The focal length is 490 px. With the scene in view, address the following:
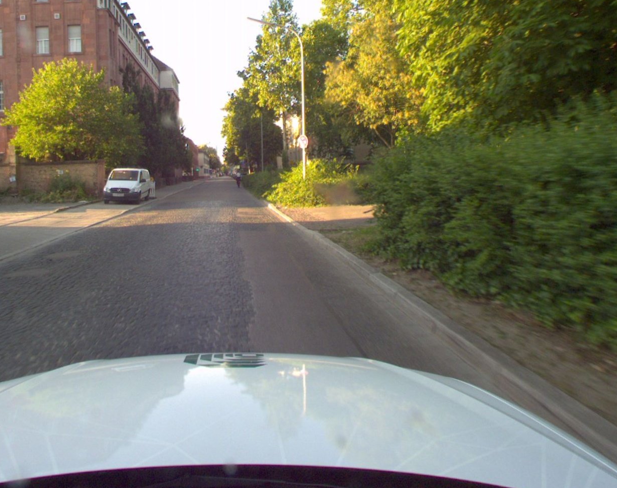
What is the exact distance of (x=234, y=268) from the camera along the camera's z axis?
24.5 ft

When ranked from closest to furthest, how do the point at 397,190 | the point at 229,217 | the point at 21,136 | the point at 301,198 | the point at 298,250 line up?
the point at 397,190
the point at 298,250
the point at 229,217
the point at 301,198
the point at 21,136

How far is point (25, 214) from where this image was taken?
710 inches

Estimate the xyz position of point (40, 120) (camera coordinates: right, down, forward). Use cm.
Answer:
(-1502, -665, 2452)

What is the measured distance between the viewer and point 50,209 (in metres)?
20.3

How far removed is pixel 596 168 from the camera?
439 centimetres

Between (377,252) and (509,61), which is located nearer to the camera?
(377,252)

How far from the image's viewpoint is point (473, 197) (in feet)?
20.1

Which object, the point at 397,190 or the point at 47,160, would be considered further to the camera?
the point at 47,160

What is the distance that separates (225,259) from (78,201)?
19.8 meters

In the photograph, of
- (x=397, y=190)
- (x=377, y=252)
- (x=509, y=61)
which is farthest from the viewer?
(x=509, y=61)

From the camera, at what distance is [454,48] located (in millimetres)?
10928

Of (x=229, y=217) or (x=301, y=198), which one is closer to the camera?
(x=229, y=217)

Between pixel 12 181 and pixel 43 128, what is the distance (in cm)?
353

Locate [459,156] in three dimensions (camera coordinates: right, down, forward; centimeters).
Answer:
(192, -117, 680)

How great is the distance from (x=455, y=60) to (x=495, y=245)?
661 centimetres

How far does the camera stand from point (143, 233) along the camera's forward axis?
11.5 metres

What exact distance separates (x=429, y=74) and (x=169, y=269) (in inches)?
309

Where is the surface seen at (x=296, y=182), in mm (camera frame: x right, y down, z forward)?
(-667, -2746, 21917)

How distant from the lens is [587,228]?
4.46m

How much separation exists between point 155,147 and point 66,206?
20497 millimetres

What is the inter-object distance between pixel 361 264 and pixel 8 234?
30.9ft

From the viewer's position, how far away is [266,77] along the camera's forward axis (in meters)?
37.9
